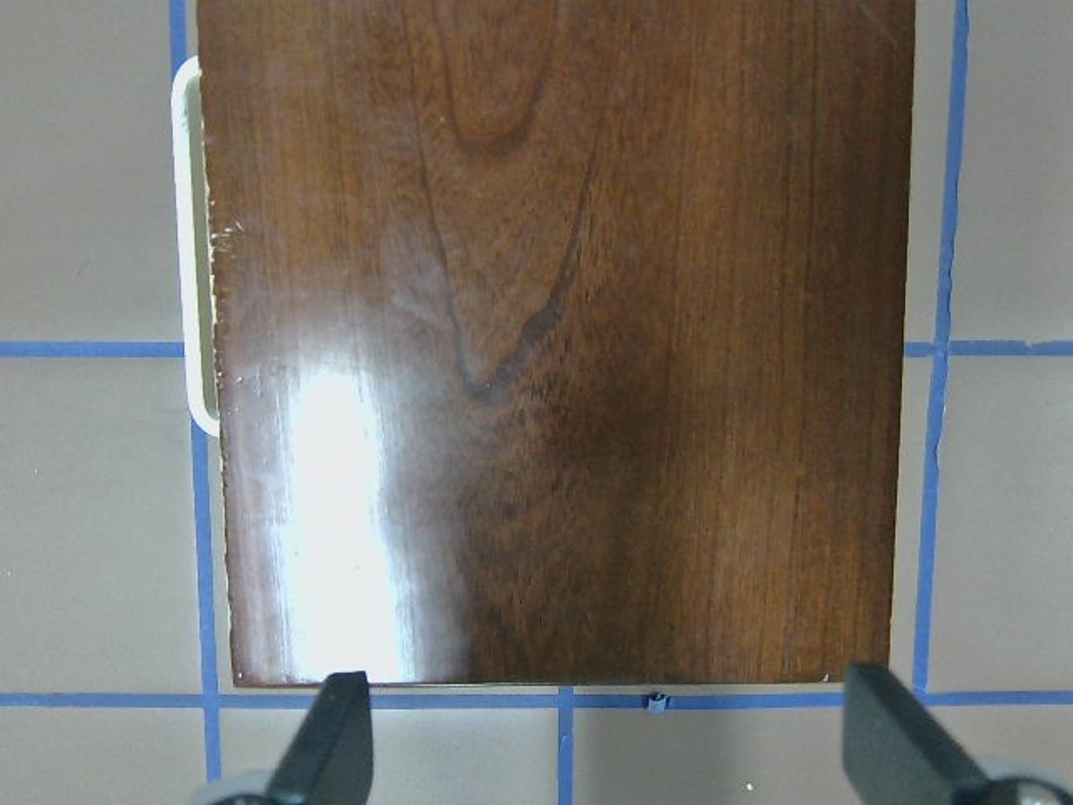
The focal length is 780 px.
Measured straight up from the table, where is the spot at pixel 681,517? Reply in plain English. It's 0.0 inches up.
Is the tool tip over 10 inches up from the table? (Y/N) N
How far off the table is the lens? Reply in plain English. The camera is at 11.4 inches.
